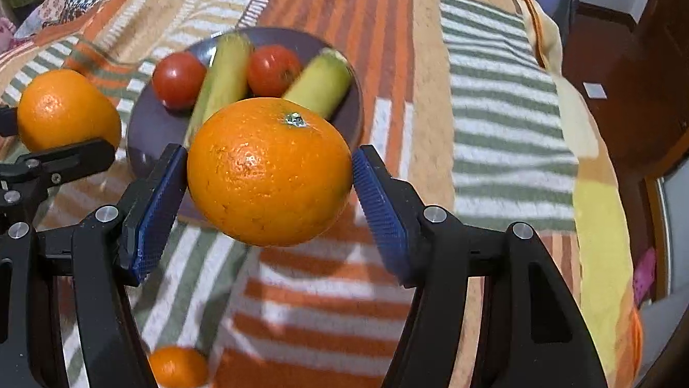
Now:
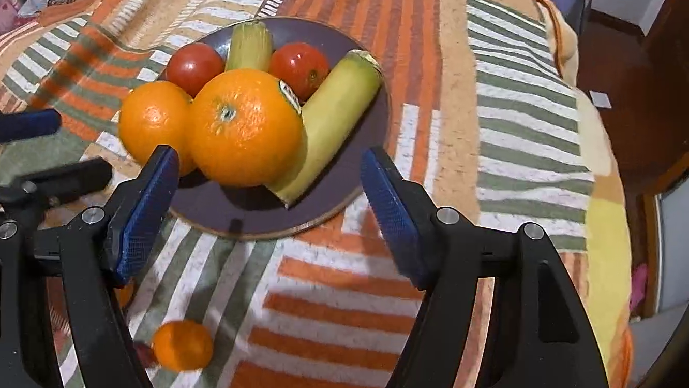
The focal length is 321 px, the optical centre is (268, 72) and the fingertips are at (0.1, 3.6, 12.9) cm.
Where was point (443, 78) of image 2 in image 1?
[416, 72]
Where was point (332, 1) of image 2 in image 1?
[308, 8]
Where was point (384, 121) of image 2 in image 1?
[357, 115]
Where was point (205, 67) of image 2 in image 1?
[187, 74]
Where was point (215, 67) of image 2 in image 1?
[197, 73]
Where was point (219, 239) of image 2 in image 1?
[202, 230]
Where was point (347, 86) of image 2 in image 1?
[319, 82]
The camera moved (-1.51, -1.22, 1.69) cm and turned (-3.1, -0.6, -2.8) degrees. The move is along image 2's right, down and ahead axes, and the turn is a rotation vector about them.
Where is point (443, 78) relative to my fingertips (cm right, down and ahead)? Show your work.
In image 1: (416, 72)
Lens distortion: too large to triangulate
Depth ≈ 24.2 cm
Right of the camera ≈ 14.8 cm
Down from the camera ≈ 0.5 cm
Offset = (right, down, depth) - fingertips = (14.8, 0.5, 24.2) - (0.1, 3.6, 12.9) = (14.7, -3.1, 11.3) cm
Between the fingers? no
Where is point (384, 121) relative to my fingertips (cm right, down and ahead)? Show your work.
In image 1: (357, 115)
Lens distortion: too large to triangulate
Depth ≈ 20.8 cm
Right of the camera ≈ 8.0 cm
Down from the camera ≈ 3.4 cm
Offset = (right, down, depth) - fingertips = (8.0, 3.4, 20.8) - (0.1, 3.6, 12.9) = (7.9, -0.2, 7.9) cm
Between the fingers? no
